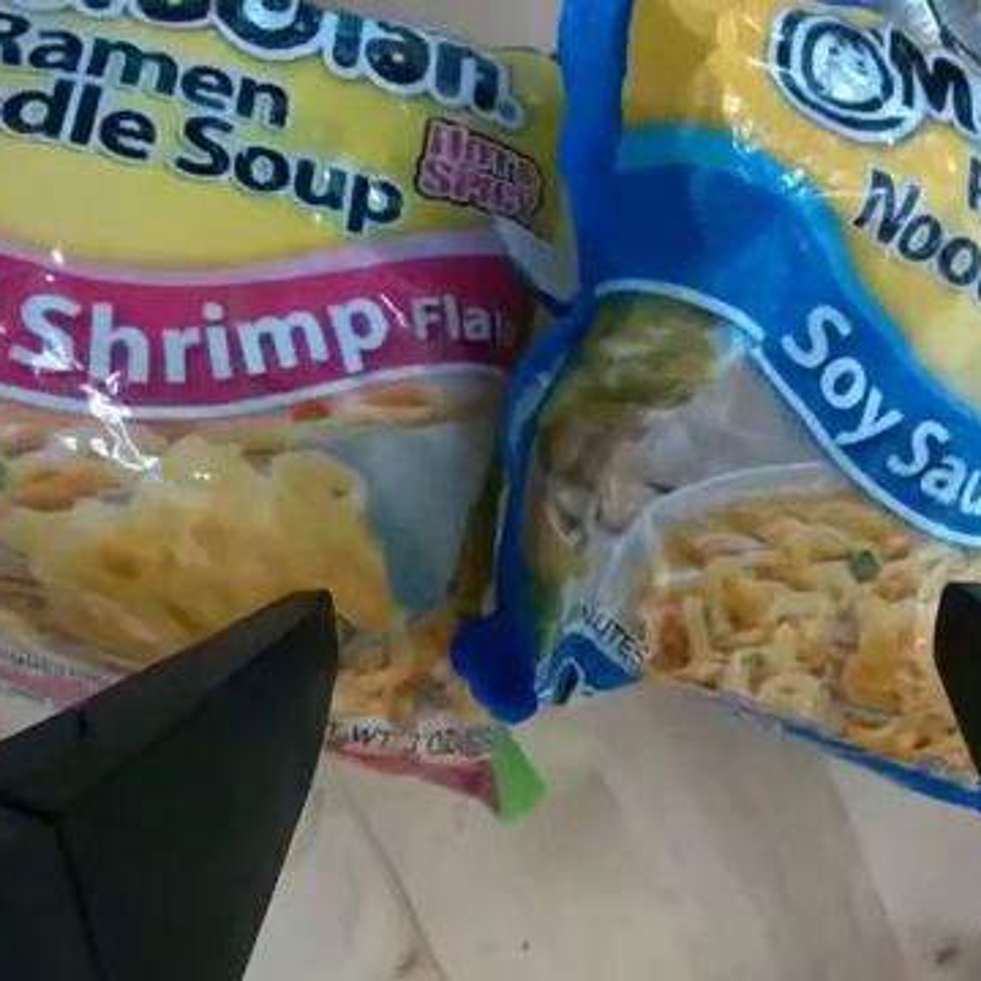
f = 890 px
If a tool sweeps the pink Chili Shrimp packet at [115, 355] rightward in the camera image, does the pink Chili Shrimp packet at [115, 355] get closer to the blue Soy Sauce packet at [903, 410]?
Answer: yes
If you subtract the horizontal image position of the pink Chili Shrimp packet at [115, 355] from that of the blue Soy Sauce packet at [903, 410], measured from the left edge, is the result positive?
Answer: yes
